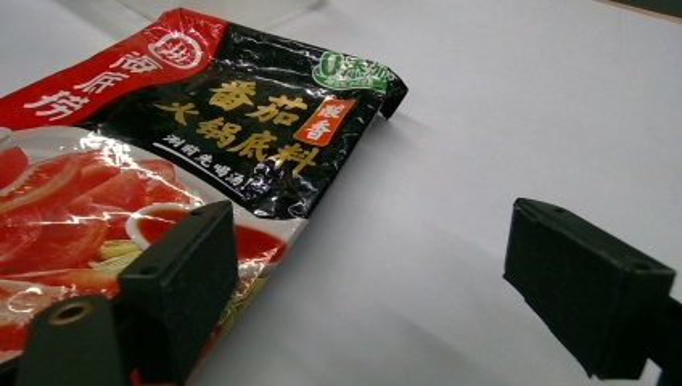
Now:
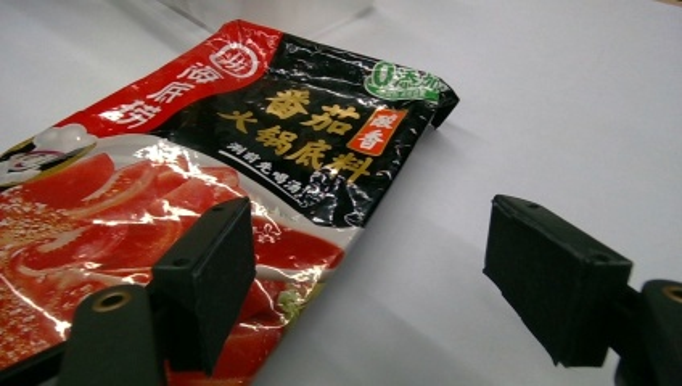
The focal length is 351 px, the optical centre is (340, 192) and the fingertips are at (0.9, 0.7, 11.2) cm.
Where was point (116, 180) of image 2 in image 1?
[30, 176]
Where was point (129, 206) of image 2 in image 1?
[44, 204]
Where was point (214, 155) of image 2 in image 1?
[149, 148]
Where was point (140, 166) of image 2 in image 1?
[60, 160]
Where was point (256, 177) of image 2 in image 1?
[195, 171]
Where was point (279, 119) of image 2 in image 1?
[222, 111]
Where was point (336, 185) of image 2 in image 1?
[281, 176]
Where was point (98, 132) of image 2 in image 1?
[13, 125]
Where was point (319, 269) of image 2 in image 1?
[260, 263]
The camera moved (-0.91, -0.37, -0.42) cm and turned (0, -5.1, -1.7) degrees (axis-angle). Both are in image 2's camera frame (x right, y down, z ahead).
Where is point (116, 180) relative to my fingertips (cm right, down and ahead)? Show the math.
Same point in image 1: (30, 176)
Lens distortion: small
Corrected for the turn = (30, 176) rotated by (0, 5.1, 1.7) degrees = (82, 169)
Disparity in x = 82 - 116 = -34 px
Pixels from centre = 82 - 340 = -258 px
Depth = (focal length · move right - pixels from centre · move ahead) / disparity = (351 · (-0.91) - (-258) · (-0.42)) / (-34) = (-319.41 - 108.36) / (-34) = -427.77 / (-34) = 12.6 cm
Right of the camera = (x - centre x) · depth / focal length = (116 - 340) · 12.6 / 351 = -8.0 cm
Down from the camera = (y - centre y) · depth / focal length = (180 - 192) · 12.6 / 351 = -0.4 cm
From the fingertips = (right, down, depth) - fingertips = (-8.0, -0.4, 12.6) - (0.9, 0.7, 11.2) = (-8.9, -1.1, 1.4) cm
If I closed now, would that point be between the fingertips? no
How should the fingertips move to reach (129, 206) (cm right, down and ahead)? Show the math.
Same point in image 1: (44, 204)
Lens distortion: small
Corrected for the turn = (44, 204) rotated by (0, 5.1, 1.7) degrees = (94, 195)
Disparity in x = 94 - 129 = -35 px
Pixels from centre = 94 - 340 = -246 px
Depth = (focal length · move right - pixels from centre · move ahead) / disparity = (351 · (-0.91) - (-246) · (-0.42)) / (-35) = (-319.41 - 103.32) / (-35) = -422.73 / (-35) = 12.1 cm
Right of the camera = (x - centre x) · depth / focal length = (129 - 340) · 12.1 / 351 = -7.3 cm
Down from the camera = (y - centre y) · depth / focal length = (206 - 192) · 12.1 / 351 = 0.5 cm
From the fingertips = (right, down, depth) - fingertips = (-7.3, 0.5, 12.1) - (0.9, 0.7, 11.2) = (-8.2, -0.2, 0.9) cm
If I closed now, would that point be between the fingertips? no
